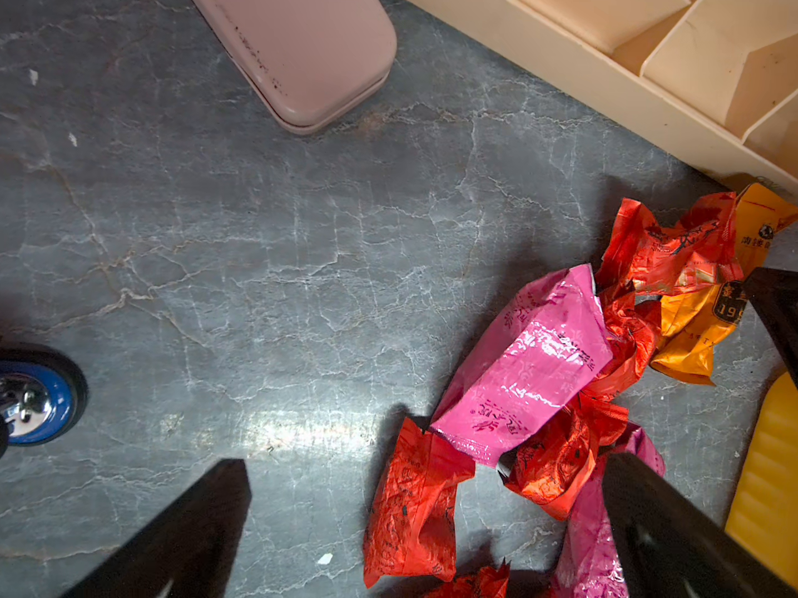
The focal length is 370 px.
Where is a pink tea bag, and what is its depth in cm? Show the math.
Pixel: (540, 353)
Opposite edges: (454, 445), (594, 293)
Size in the image = sqrt((594 - 454)^2 + (445 - 293)^2) = 207 px
Real size ≈ 12.0 cm
Depth = focal length * real size / size in the image = 370 * 12.0 / 207 = 21.4 cm
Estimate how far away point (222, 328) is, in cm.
20.1
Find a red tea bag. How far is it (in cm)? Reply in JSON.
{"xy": [410, 543], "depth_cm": 20.1}
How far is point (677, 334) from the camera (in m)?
0.26
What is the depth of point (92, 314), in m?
0.18
